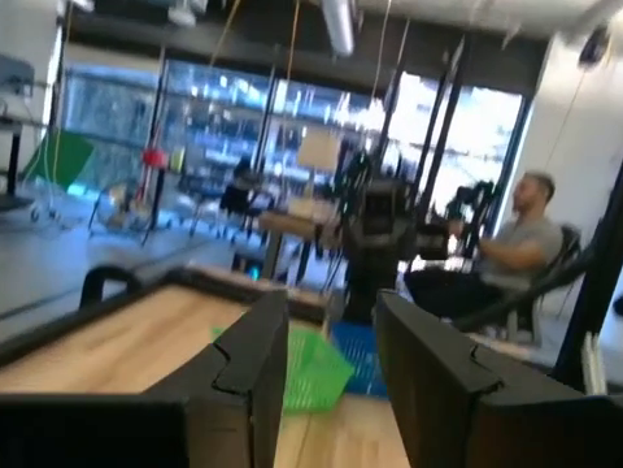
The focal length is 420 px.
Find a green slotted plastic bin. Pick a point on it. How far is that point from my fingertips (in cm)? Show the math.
Where the fingertips would meet: pixel (335, 311), depth ≈ 11.0 cm
Green slotted plastic bin: pixel (321, 371), depth ≈ 50.5 cm
Forward = object depth − fingertip depth = 50.5 − 11.0 = 39.5 cm
Right of the fingertips ≈ 2.0 cm
Down from the fingertips ≈ 14.0 cm
Straight-line distance = √(forward² + right² + down²) = √(39.5² + 2.0² + 14.0²) = 42.0 cm
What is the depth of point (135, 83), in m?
4.720
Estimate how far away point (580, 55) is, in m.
3.789
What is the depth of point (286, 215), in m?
2.238
